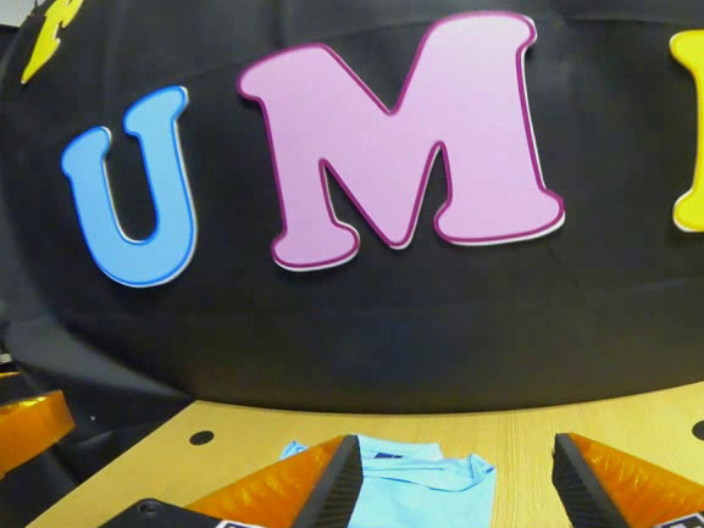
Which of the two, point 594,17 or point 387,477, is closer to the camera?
point 594,17

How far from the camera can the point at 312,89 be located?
42.6 centimetres

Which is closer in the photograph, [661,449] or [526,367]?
[661,449]

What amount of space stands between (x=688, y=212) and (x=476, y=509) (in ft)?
1.57

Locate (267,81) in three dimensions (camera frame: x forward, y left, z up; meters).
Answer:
(0.436, 0.120, 0.256)

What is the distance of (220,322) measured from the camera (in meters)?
0.62

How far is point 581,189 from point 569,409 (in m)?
0.36

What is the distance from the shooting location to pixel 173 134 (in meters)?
0.49

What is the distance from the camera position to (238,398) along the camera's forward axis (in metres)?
0.69

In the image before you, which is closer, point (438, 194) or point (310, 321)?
point (438, 194)

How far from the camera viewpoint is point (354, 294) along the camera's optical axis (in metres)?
0.52

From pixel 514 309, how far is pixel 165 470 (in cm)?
64.6

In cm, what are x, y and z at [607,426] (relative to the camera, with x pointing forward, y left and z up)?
(39.7, -32.6, -25.3)

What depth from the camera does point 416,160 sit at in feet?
1.40

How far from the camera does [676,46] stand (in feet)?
0.86

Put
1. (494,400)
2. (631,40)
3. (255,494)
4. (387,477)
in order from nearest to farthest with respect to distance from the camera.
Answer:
(255,494) → (631,40) → (387,477) → (494,400)

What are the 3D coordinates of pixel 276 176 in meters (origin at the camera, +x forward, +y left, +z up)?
(0.477, 0.099, 0.123)

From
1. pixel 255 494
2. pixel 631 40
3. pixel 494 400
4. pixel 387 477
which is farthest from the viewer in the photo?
pixel 494 400

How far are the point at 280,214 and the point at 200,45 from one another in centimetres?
31.2

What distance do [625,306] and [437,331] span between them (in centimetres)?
26.0

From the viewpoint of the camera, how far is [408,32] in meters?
0.37

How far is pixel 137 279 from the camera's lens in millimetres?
577

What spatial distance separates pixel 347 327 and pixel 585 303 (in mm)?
329
